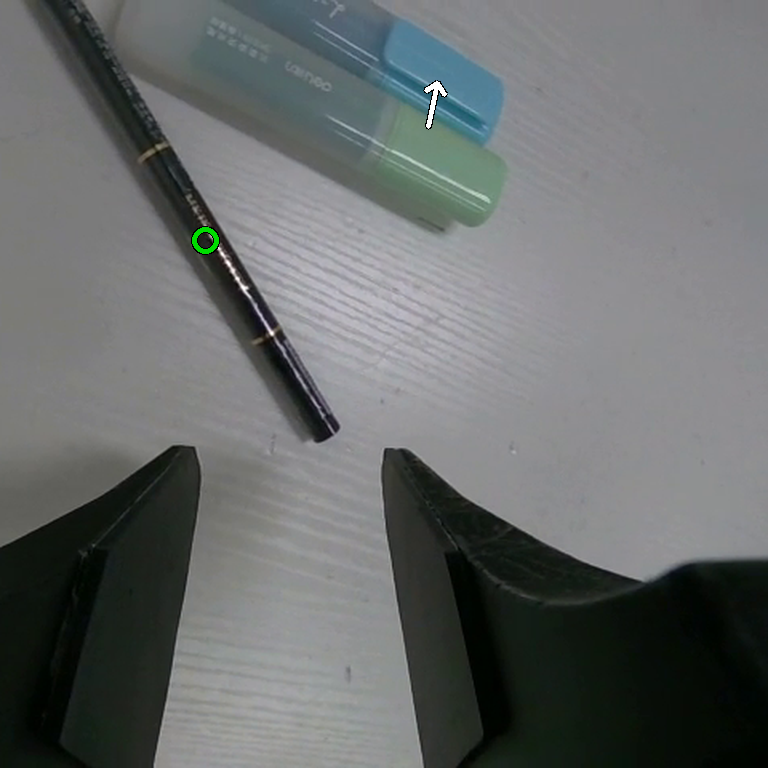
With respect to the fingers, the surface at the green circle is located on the left.
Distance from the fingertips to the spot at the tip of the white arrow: 122 mm.
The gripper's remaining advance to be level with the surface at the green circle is 58 mm.
